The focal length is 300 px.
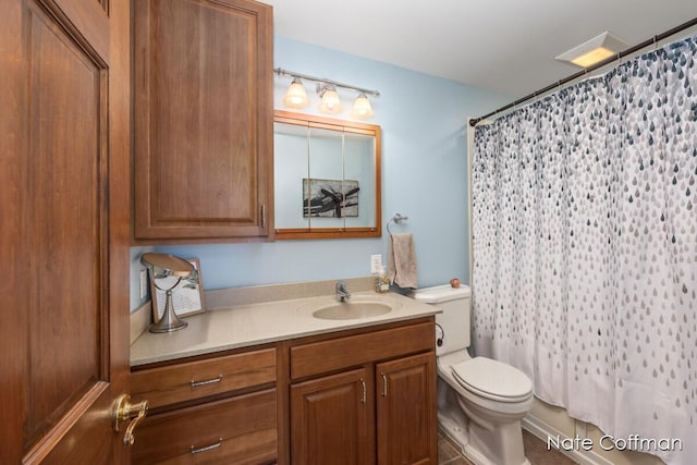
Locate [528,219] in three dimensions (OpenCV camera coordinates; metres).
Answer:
(1.11, -0.08, 1.88)

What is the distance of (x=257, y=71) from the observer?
4.43 feet

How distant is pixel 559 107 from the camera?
1.69 m

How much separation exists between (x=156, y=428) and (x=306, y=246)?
1079 mm

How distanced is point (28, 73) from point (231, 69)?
100cm

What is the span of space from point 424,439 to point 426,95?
7.03 ft

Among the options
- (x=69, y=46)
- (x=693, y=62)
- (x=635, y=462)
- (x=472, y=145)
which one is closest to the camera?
(x=69, y=46)

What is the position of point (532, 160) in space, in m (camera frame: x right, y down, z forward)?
(1.12, -0.44, 1.86)

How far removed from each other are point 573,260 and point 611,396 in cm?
67

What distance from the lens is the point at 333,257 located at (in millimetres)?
1925

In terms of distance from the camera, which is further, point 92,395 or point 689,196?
point 689,196

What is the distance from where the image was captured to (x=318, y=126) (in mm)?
1861

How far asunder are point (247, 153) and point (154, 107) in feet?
1.24

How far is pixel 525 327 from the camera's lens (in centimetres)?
190

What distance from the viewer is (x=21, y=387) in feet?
1.33

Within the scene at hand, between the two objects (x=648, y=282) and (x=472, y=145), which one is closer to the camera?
(x=648, y=282)

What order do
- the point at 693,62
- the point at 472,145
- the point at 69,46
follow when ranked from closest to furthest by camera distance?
the point at 69,46
the point at 693,62
the point at 472,145

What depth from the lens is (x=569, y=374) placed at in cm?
165

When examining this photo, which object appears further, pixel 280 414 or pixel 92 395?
pixel 280 414

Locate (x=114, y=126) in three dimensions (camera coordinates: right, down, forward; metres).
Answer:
(-0.53, -0.24, 0.69)

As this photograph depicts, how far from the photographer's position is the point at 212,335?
123 cm

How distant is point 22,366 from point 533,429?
2444 mm

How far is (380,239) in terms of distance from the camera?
2045 millimetres
